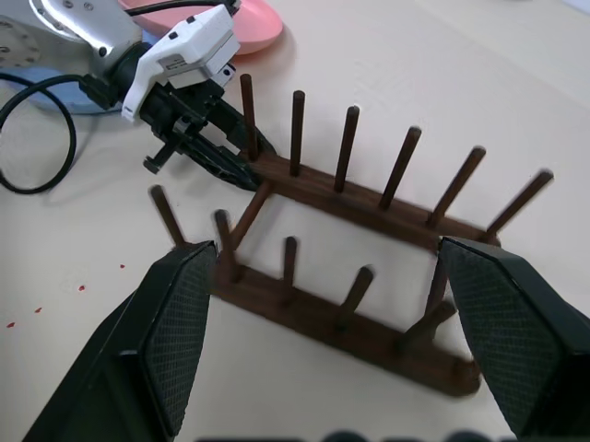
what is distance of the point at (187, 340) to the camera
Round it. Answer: 3 in.
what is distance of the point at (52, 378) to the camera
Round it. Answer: 9 in.
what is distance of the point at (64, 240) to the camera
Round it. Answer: 11 in.
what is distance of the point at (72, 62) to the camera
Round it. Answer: 10 in.
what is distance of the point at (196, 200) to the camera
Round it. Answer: 12 in.
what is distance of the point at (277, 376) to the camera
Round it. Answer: 9 in.
